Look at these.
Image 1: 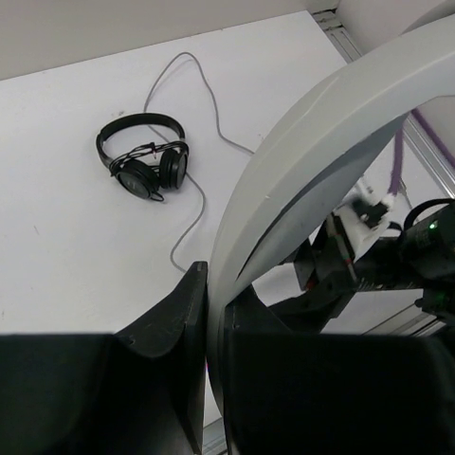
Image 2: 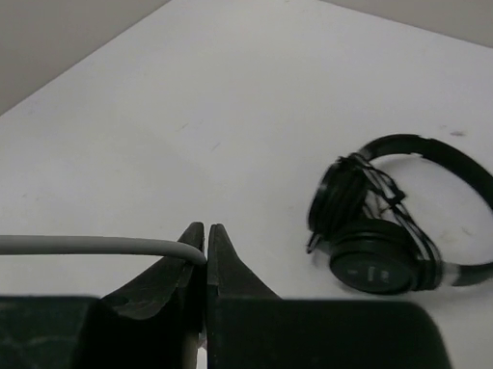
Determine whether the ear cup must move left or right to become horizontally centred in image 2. left
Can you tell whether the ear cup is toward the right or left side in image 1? left
